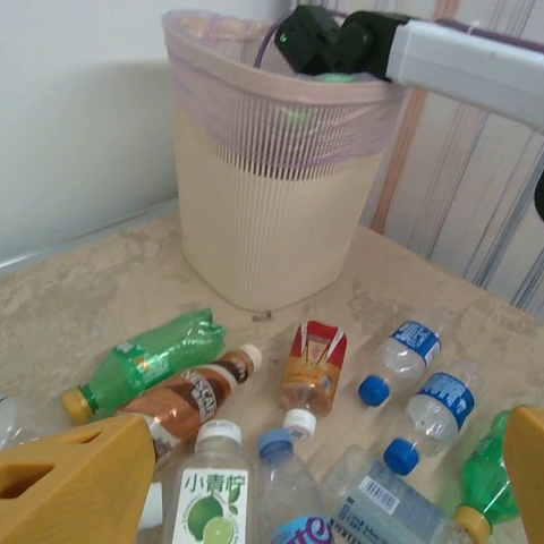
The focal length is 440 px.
Question: Which side of the blue-capped bottle seen at (405, 356) is the midpoint between the green bottle seen at (190, 340) and the blue-capped bottle seen at (405, 356), left or right?
Answer: Left.

Question: To grab the green bottle seen at (190, 340) from the side while staying clear of the blue-capped bottle seen at (405, 356), approach from its right or left side, camera's view?
Answer: Left.

